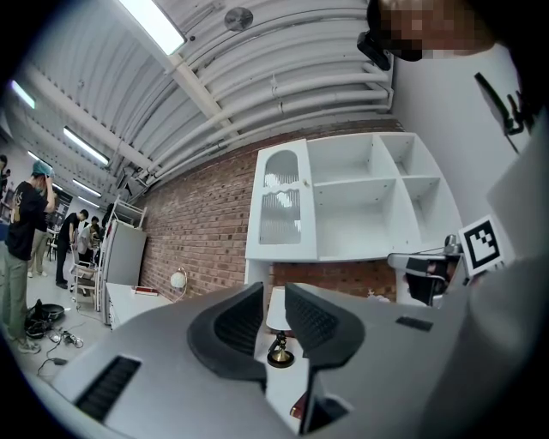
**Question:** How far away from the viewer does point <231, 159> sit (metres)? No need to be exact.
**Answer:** 1.4 metres

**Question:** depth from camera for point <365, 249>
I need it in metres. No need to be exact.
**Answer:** 0.6 metres

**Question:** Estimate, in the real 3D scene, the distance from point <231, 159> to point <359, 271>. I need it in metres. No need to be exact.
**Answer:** 1.6 metres

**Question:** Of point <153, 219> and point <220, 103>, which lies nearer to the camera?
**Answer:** point <220, 103>

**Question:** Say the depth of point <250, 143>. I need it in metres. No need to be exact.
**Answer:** 1.4 metres

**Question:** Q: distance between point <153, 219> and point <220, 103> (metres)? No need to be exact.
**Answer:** 2.1 metres

